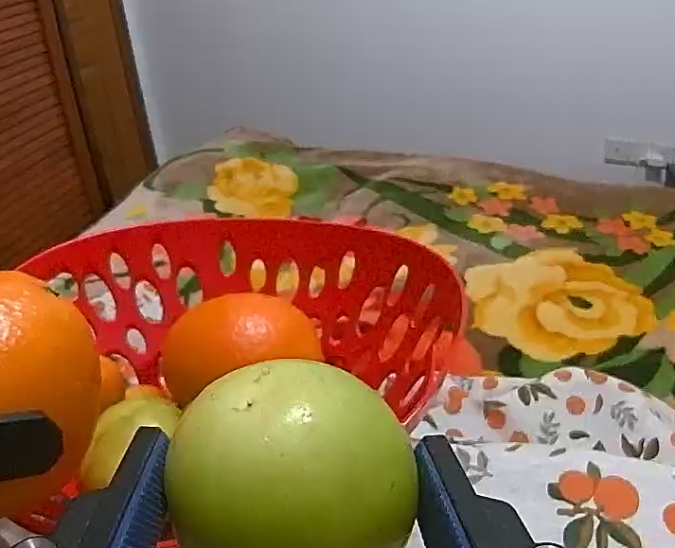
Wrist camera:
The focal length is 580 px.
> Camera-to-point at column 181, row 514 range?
10cm
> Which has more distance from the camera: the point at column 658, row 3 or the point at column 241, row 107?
the point at column 241, row 107
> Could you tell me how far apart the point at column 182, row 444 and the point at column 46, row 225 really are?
126cm
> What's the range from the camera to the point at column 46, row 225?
119cm
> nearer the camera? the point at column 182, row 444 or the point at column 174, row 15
the point at column 182, row 444
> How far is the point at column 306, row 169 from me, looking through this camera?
130cm
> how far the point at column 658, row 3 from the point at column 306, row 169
133cm
